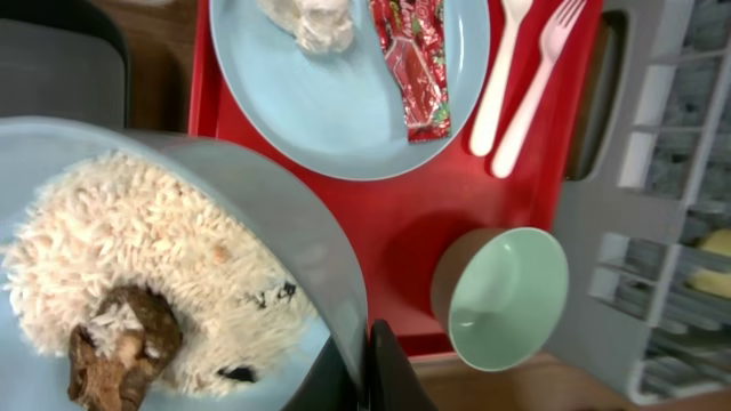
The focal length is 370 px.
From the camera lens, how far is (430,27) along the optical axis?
9.91 inches

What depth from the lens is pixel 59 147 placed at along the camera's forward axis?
0.306 feet

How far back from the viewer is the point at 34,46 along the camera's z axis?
0.187m

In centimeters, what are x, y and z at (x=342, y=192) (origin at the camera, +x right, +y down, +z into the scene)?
(-1.7, -1.0, 26.5)

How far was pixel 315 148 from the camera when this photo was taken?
9.67 inches

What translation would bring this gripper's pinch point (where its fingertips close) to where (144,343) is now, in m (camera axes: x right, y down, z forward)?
(-0.066, 0.007, 0.015)

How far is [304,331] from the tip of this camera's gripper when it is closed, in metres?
0.032

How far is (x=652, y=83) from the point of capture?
0.286m

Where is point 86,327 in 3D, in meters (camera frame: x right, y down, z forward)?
(-0.086, 0.037, 0.112)

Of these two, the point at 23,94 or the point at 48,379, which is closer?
the point at 48,379

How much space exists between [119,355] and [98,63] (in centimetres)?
16.6

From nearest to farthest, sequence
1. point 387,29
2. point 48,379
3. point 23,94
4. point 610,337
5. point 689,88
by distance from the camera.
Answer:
point 48,379 → point 23,94 → point 387,29 → point 689,88 → point 610,337

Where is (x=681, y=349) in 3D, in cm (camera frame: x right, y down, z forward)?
(33.3, 15.2, 38.8)

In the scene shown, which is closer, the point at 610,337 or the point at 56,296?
the point at 56,296

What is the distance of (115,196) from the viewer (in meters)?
0.111

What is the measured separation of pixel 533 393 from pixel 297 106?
0.376 meters

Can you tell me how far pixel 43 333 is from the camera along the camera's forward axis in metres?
0.110

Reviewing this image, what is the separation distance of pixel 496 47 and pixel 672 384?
0.327 metres

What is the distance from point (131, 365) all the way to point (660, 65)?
0.376 m

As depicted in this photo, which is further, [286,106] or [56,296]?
[286,106]

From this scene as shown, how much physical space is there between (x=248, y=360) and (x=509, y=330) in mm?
266

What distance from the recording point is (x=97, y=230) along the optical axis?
111mm

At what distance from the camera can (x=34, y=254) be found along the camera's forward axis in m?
0.107

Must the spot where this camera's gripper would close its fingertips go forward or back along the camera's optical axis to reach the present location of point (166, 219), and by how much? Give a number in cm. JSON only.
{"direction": "forward", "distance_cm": 1.8}

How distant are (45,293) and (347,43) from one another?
198 millimetres

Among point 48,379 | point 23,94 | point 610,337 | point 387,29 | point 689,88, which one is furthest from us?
point 610,337

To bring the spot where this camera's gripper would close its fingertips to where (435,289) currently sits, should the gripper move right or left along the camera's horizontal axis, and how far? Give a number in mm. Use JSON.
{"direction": "right", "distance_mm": 56}
